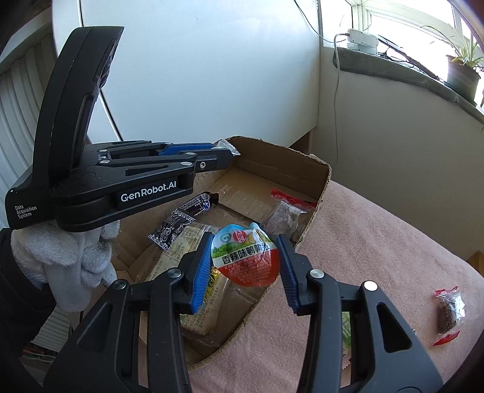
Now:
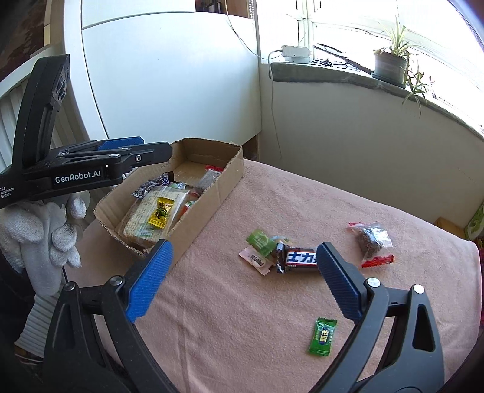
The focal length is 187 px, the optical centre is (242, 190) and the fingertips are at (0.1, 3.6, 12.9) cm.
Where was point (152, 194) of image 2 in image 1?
[184, 240]
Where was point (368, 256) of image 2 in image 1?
[443, 333]
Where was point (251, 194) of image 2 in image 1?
[334, 242]
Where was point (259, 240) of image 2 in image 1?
[346, 324]
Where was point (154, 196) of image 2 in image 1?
[189, 243]
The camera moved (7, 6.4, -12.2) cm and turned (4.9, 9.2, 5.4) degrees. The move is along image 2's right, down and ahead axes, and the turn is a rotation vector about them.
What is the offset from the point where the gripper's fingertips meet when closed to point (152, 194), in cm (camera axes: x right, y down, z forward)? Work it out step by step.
Same point in image 1: (184, 240)
Lens distortion: small
With the camera's turn undone = (184, 240) rotated by (-4.9, -9.2, -5.4) degrees = (153, 269)
Parallax in y = 269 − 194 = 75 px
Pixels from centre = 269 − 190 = 79 px
Depth = (focal length × move down − pixels from centre × move ahead) / parallax = (187 × 6.4 − 79 × (-12.2)) / 75 = (1196.8 − (-963.8)) / 75 = 2160.6 / 75 = 28.8 cm
Right of the camera ≈ -15.2 cm
Down from the camera ≈ 0.7 cm
From the fingertips = (right, down, depth) − fingertips = (-15.2, 0.7, 28.8) − (0.1, 3.6, 12.9) = (-15.3, -2.9, 15.9) cm
Between the fingers? no
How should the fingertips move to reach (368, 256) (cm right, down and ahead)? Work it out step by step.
Same point in image 1: (443, 333)
Lens distortion: too large to triangulate
Depth ≈ 20.2 cm
Right of the camera ≈ 17.4 cm
Down from the camera ≈ 9.0 cm
From the fingertips = (right, down, depth) − fingertips = (17.4, 9.0, 20.2) − (0.1, 3.6, 12.9) = (17.3, 5.4, 7.3) cm
Between the fingers? no
